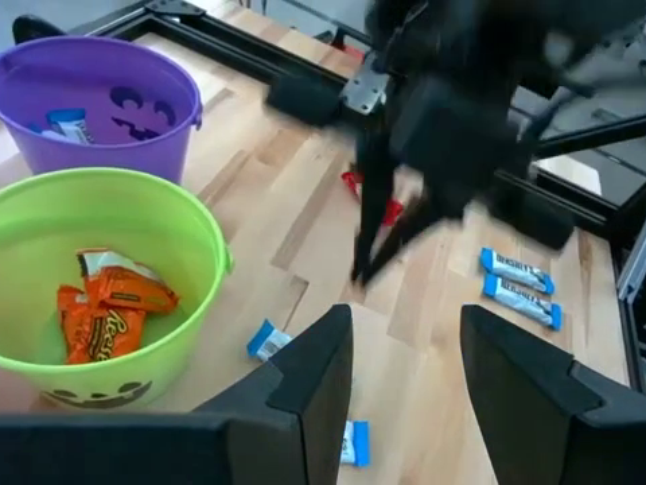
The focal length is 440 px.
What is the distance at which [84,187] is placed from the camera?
313 mm

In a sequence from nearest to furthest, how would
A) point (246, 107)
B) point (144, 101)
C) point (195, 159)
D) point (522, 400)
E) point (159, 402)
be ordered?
point (522, 400) < point (159, 402) < point (144, 101) < point (195, 159) < point (246, 107)

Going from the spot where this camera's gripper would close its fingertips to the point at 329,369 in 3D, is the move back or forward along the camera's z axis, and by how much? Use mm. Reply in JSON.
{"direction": "back", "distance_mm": 35}

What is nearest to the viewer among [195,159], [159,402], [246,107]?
[159,402]

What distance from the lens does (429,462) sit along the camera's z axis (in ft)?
1.130

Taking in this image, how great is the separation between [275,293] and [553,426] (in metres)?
0.365

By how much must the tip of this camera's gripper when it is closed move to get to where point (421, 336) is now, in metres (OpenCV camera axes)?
(0.076, 0.072, 0.312)

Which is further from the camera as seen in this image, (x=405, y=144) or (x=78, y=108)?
(x=78, y=108)

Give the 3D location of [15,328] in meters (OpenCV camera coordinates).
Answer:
(-0.203, 0.057, 0.310)

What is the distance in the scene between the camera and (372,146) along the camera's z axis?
0.240 m

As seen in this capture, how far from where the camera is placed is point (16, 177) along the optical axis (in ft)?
1.418

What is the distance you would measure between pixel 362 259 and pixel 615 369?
37.1cm

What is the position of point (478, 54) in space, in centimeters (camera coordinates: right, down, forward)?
(8.0, -9.6, 21.7)

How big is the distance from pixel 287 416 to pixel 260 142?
1.685 ft

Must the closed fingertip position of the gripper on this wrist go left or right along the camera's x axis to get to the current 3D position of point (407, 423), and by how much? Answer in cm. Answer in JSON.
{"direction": "right", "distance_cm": 5.0}

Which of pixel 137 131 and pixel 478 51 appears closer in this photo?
pixel 478 51

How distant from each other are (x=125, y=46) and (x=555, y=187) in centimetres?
58.2

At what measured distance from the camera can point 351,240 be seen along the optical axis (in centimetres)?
47.8

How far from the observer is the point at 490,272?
48.9 cm

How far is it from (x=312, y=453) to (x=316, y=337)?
24mm

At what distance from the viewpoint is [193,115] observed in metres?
0.367

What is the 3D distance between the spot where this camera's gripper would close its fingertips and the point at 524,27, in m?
0.159

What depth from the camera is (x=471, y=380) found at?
93mm

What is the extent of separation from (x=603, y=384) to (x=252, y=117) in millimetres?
557

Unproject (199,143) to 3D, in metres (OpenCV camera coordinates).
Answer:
(-0.140, -0.114, 0.520)

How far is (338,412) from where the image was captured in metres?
0.084

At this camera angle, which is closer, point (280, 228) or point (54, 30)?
point (280, 228)
